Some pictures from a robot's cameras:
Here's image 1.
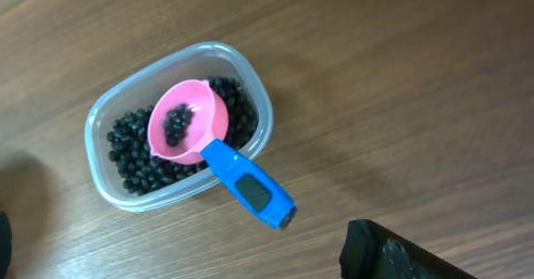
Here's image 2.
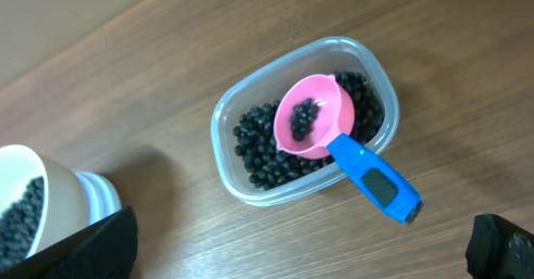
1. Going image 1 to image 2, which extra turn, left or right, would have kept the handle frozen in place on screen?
right
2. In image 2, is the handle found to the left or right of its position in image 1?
right
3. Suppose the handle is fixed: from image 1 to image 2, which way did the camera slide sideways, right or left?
left
